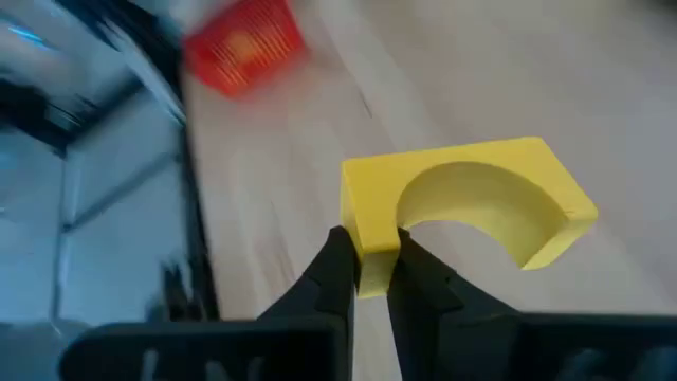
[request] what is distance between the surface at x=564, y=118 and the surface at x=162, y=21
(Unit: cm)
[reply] Approximately 59.1 centimeters
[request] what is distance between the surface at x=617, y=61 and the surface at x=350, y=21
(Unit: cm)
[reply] Approximately 28.7 centimeters
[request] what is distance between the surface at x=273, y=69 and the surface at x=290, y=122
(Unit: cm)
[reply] Approximately 9.9 centimeters
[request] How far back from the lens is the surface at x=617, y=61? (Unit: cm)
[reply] Approximately 27.5 centimeters
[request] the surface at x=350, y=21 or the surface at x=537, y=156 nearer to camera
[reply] The surface at x=537, y=156
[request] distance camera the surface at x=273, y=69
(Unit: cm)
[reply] Approximately 46.0 centimeters
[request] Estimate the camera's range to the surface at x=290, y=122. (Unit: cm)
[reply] Approximately 41.1 centimeters
